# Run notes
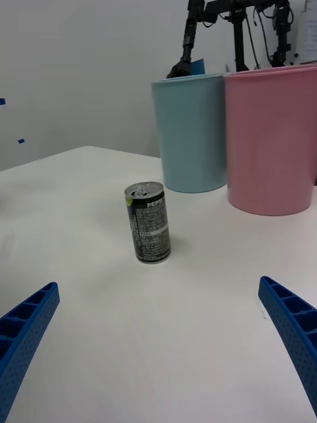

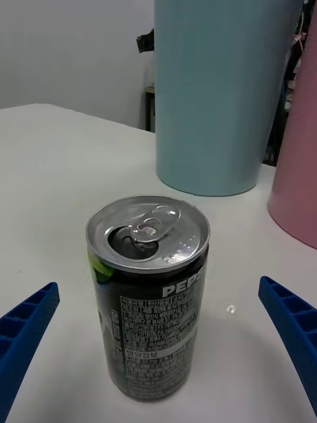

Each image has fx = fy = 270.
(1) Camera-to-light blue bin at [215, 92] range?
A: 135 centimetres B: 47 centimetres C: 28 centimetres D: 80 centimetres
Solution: C
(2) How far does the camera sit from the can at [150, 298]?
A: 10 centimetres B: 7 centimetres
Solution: A
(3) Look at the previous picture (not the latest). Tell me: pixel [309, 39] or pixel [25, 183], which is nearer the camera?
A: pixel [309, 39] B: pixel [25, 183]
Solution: B
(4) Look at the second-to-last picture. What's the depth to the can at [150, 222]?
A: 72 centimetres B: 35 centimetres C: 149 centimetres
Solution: B
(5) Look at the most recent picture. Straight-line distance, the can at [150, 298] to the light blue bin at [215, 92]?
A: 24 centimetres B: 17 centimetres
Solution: A
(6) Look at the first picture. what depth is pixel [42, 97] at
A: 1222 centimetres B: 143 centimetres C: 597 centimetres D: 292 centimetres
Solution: B
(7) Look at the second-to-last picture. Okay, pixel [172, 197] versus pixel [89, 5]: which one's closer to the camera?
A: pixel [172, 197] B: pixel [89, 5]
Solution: A
